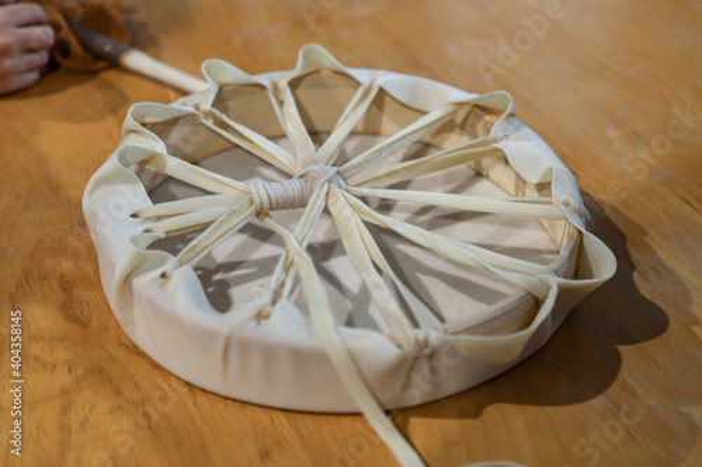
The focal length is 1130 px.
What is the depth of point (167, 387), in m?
0.794
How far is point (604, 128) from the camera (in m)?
1.014
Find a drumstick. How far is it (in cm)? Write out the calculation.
Position in the image: (136, 61)
Opposite edges: (70, 27), (205, 89)
Apparent size = sqrt((205 - 70)^2 + (89 - 27)^2) = 149 px
Physical size: about 14.0 cm
Distance = focal length * physical size / apparent size = 1130 * 14.0 / 149 = 106.2 cm
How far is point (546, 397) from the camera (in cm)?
79.0
